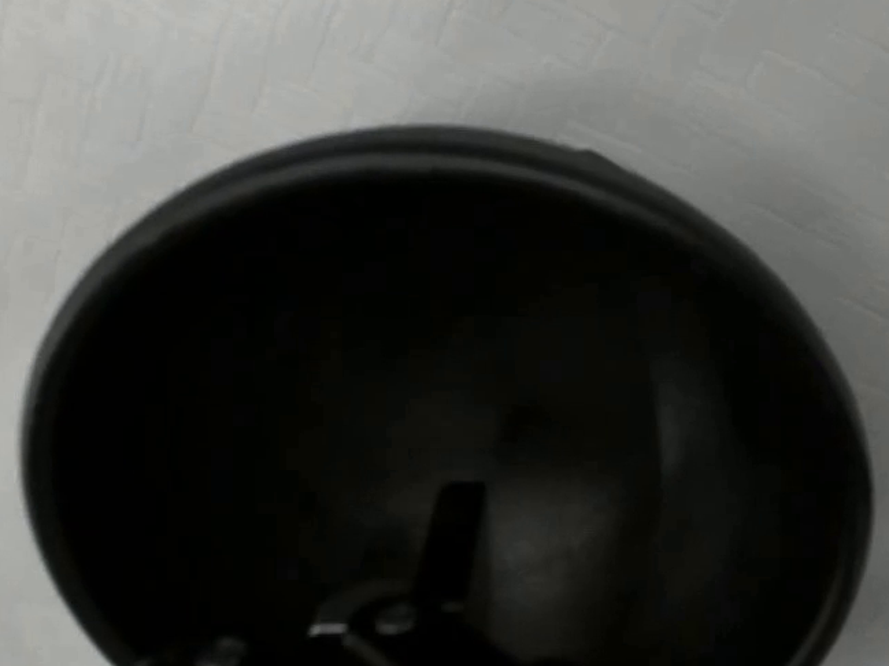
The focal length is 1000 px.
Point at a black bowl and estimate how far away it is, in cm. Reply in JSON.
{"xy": [418, 307], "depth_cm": 18.1}
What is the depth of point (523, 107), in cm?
17.3
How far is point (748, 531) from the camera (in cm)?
17.4
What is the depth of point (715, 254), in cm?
12.2
